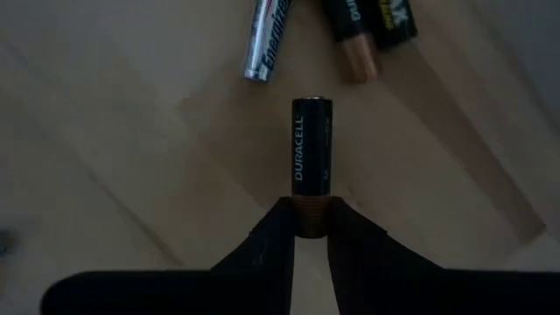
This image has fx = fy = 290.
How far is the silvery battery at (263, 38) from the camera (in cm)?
11.2
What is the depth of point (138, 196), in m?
0.130
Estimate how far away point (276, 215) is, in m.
0.085
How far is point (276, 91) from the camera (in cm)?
12.1
